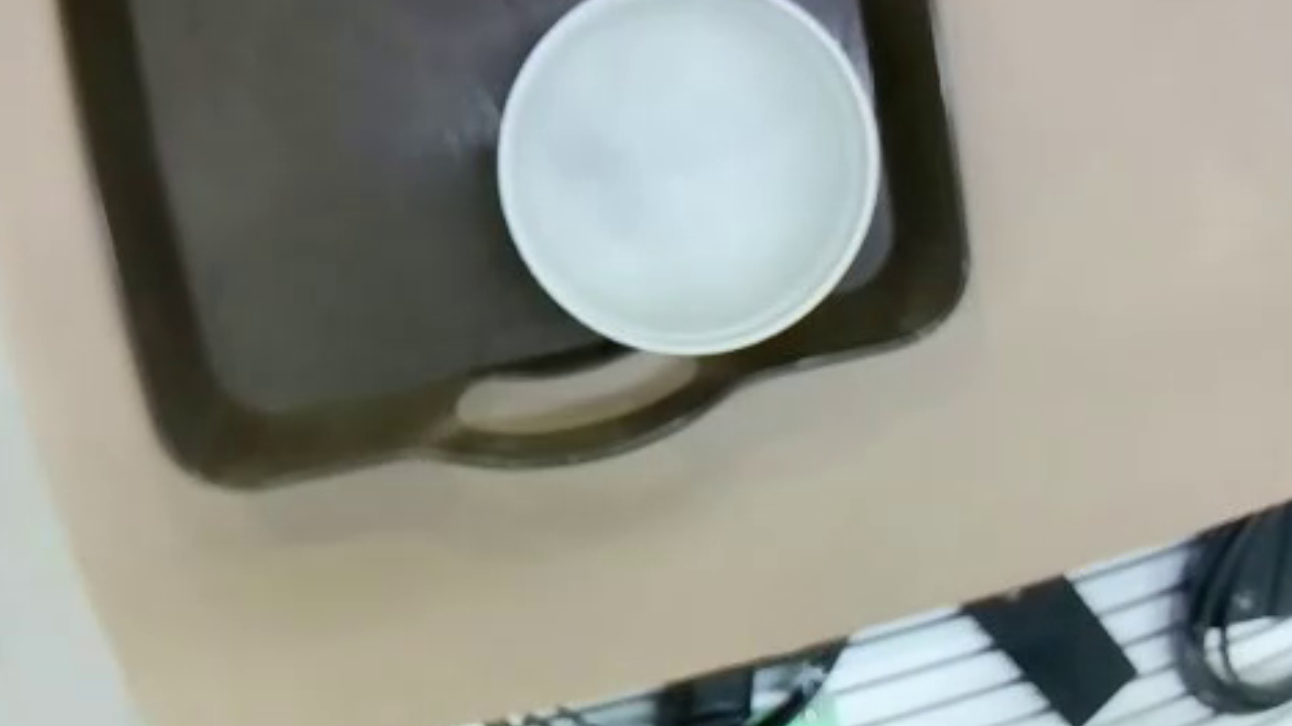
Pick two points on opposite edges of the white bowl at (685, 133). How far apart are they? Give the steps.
Actual span ~ 12.3 cm
Edges: (498, 163), (878, 163)
Apparent span = 878 - 498 = 380 px
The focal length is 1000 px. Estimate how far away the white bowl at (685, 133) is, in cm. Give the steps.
Distance from the camera = focal length * actual span / apparent span = 1000 * 12.3 / 380 = 32.4 cm
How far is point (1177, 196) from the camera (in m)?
0.398
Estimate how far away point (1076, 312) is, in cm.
40.4
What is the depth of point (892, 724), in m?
0.610
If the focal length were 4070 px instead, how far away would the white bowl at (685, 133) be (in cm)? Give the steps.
Distance from the camera = focal length * actual span / apparent span = 4070 * 12.3 / 380 = 131.7 cm
